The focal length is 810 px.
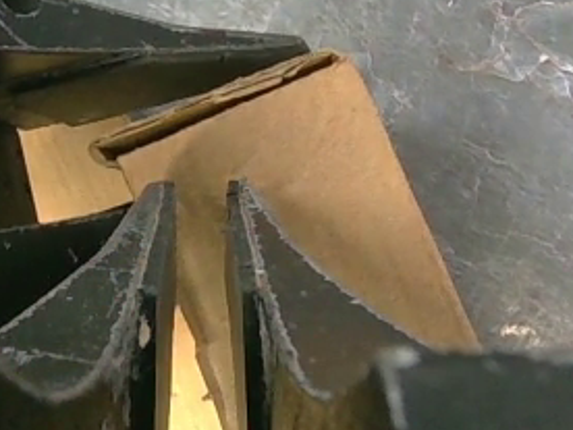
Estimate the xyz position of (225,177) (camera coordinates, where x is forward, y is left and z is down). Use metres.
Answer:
(0.153, 0.012, -0.007)

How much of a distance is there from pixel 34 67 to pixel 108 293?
0.077 metres

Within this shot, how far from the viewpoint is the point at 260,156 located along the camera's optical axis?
0.501 feet

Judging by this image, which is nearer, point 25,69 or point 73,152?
point 25,69

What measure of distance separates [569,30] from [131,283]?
172 millimetres

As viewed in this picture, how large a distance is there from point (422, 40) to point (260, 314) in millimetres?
160

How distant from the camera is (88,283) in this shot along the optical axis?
9.9cm

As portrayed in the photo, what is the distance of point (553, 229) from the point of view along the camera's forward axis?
0.231 m

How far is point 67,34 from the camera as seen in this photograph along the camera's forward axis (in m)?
0.156

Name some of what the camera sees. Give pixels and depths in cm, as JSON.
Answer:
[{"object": "cardboard panel", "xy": [318, 169], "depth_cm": 15.2}]

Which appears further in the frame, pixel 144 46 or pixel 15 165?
pixel 15 165

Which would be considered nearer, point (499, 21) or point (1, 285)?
point (1, 285)

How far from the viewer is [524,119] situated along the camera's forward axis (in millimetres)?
231

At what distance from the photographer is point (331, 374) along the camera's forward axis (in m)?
0.073

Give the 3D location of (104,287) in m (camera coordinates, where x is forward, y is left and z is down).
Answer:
(0.098, 0.022, 0.009)

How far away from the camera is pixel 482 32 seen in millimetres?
232

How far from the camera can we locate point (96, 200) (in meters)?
0.253

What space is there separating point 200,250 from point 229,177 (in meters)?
0.015
